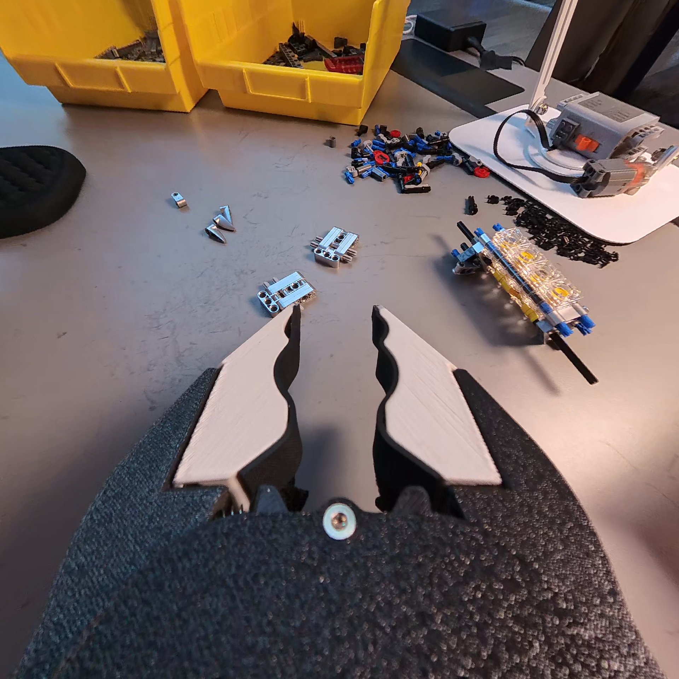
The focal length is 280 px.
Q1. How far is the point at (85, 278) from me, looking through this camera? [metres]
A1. 0.233m.

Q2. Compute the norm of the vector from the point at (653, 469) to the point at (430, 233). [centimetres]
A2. 21.6cm.

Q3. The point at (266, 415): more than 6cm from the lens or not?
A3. Yep.

